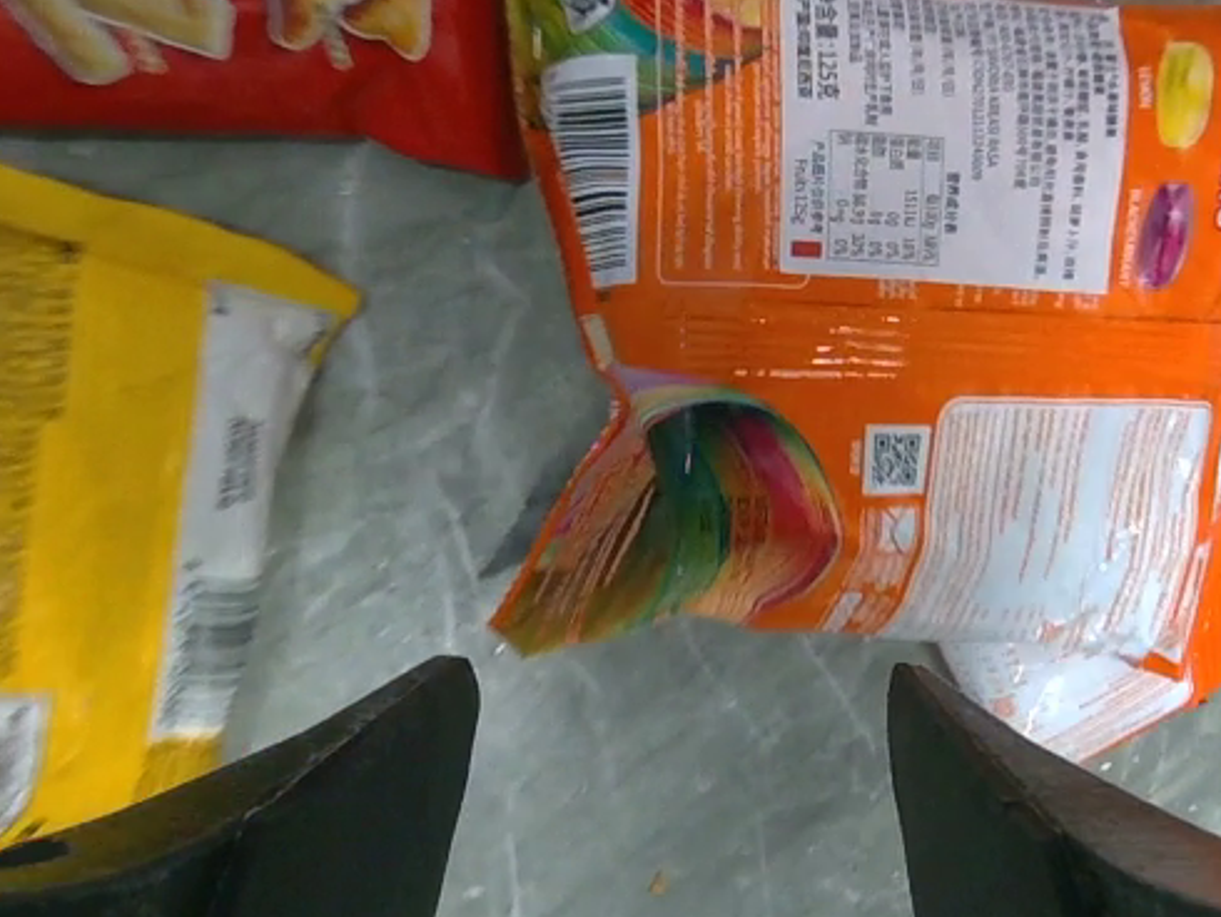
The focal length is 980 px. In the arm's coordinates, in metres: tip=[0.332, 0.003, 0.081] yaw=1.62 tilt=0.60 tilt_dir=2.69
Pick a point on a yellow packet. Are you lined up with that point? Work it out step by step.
Yellow packet: at (125, 352)
Where the gripper would land if lowered straight down: (678, 622)
Offset right in the picture ≈ -0.084 m
Offset up in the picture ≈ 0.049 m
Picture right, in the arm's axes = (cos(yaw), sin(yaw)) = (cos(1.62), sin(1.62)) = (-0.049, 0.999)
Picture up, in the arm's axes = (-sin(yaw), cos(yaw)) = (-0.999, -0.049)
Move = offset right × picture right + offset up × picture up = -0.084 × (-0.049, 0.999) + 0.049 × (-0.999, -0.049) = (-0.045, -0.086) m
Target = tip + move = (0.332, 0.003) + (-0.045, -0.086) = (0.287, -0.083) m
Distance to move = √((-0.045)² + (-0.086)²) = 0.097 m
Lined up (within 0.02 m)? 0.097 ≥ 0.02, so no
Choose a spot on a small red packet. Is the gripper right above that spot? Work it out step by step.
Small red packet: at (384, 53)
Where the gripper would land if lowered straight down: (678, 622)
Offset right in the picture ≈ -0.039 m
Offset up in the picture ≈ 0.093 m
Picture right, in the arm's axes = (cos(yaw), sin(yaw)) = (cos(1.62), sin(1.62)) = (-0.049, 0.999)
Picture up, in the arm's axes = (-sin(yaw), cos(yaw)) = (-0.999, -0.049)
Move = offset right × picture right + offset up × picture up = -0.039 × (-0.049, 0.999) + 0.093 × (-0.999, -0.049) = (-0.091, -0.044) m
Target = tip + move = (0.332, 0.003) + (-0.091, -0.044) = (0.241, -0.041) m
Distance to move = √((-0.091)² + (-0.044)²) = 0.101 m
Lined up (within 0.02 m)? 0.101 ≥ 0.02, so no
